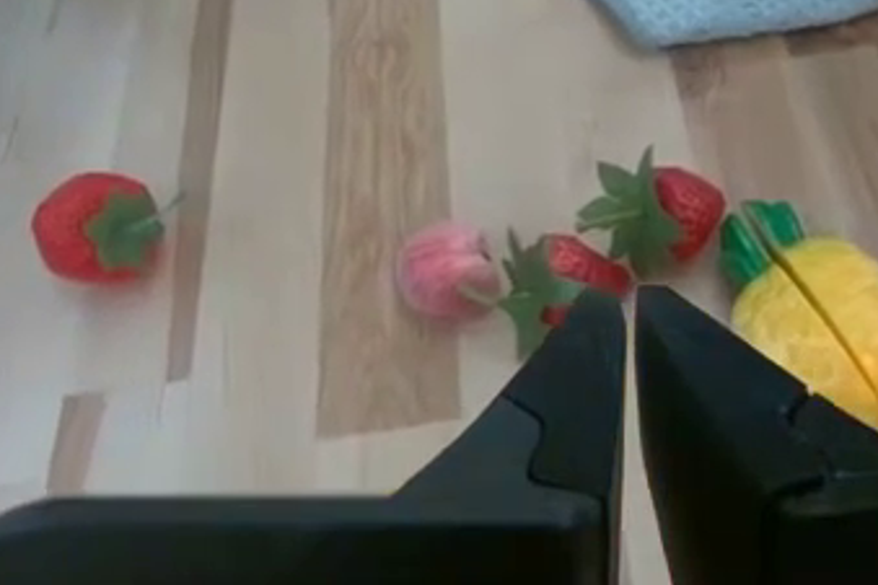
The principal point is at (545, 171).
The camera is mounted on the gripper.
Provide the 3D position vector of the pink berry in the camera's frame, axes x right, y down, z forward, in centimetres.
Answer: (-3.0, 2.8, 25.9)
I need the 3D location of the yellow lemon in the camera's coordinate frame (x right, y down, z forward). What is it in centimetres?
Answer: (7.2, 3.9, 21.5)
